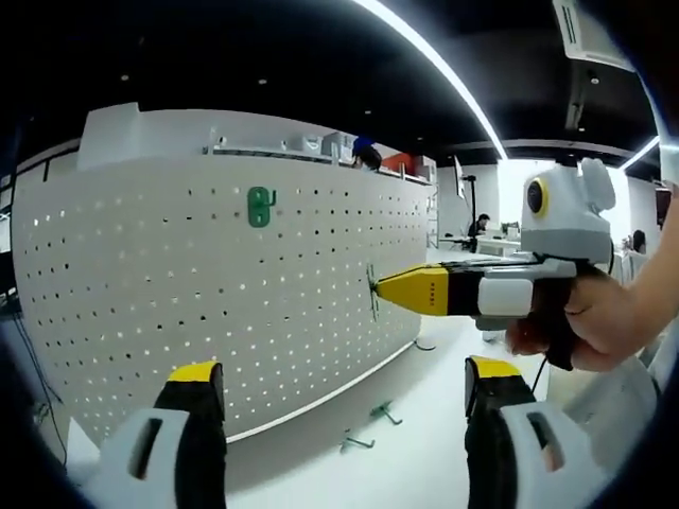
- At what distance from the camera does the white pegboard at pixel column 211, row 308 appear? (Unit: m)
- Approximately 0.205 m.
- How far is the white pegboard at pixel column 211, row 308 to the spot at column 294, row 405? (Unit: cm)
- Approximately 20.7 cm.
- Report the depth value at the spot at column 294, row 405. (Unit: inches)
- Approximately 11.5 in.
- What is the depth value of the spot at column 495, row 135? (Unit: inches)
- Approximately 110.5 in.
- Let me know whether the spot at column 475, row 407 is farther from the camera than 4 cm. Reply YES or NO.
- YES.
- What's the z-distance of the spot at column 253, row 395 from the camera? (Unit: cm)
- Approximately 24.3 cm.
